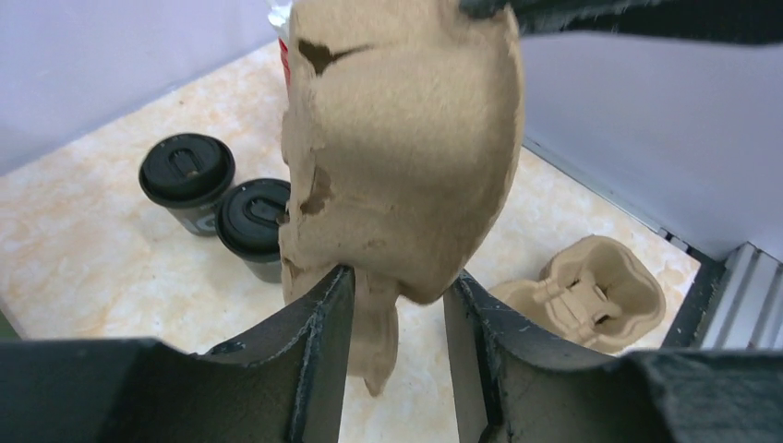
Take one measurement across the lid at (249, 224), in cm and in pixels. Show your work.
Actual span ≈ 7.6 cm
Endpoints: (243, 258), (258, 179)
Apparent span = √((258 - 243)² + (258 - 179)²) = 80 px
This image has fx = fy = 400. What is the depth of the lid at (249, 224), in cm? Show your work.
Distance = focal length · actual span / apparent span = 400 · 7.6 / 80 = 38.0 cm
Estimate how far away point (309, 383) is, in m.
0.075
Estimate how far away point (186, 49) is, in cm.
56.7
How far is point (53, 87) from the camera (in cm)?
47.1
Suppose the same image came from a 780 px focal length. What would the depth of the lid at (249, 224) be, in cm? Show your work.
Distance = focal length · actual span / apparent span = 780 · 7.6 / 80 = 74.1 cm
